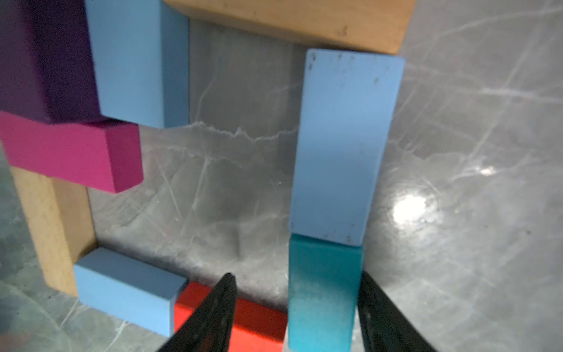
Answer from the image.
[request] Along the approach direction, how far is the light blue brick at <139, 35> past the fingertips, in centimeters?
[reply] 1.6
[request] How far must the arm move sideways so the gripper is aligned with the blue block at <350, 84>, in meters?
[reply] right 0.019
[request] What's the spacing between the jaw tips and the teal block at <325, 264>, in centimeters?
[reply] 2.9
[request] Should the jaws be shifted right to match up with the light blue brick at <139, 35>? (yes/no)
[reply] No
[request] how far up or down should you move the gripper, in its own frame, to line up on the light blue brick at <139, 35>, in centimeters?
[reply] up 9.7
